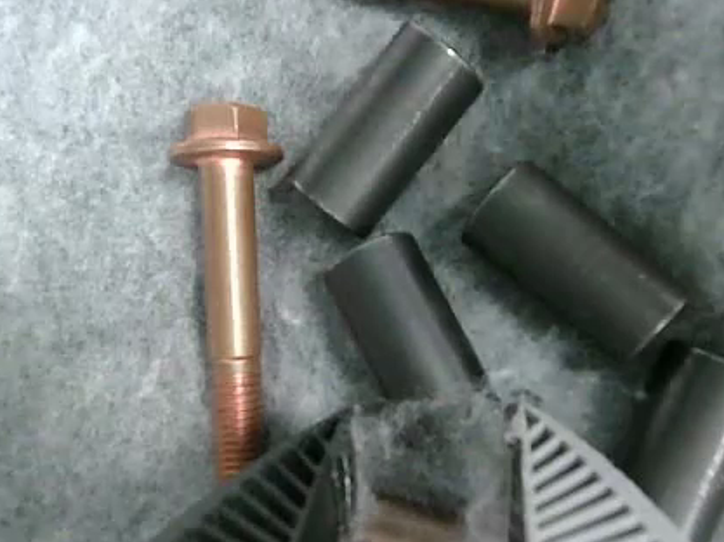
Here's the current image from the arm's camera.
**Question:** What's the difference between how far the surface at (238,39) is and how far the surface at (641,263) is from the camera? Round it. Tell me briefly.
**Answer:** The surface at (238,39) is farther by 3 centimetres.

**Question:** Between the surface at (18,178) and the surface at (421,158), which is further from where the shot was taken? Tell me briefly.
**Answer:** The farther one is the surface at (18,178).

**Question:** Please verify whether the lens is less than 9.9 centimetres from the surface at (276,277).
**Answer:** no

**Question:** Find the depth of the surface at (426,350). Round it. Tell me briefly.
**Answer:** Maybe 13 centimetres.

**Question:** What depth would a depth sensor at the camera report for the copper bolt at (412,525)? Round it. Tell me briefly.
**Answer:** Close to 12 centimetres.

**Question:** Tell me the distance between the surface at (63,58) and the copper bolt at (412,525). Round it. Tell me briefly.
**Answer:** 12 centimetres or so.

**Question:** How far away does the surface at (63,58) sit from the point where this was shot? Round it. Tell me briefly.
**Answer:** About 16 centimetres.

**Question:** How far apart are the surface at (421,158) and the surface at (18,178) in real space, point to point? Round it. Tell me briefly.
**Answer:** Somewhere around 9 centimetres.

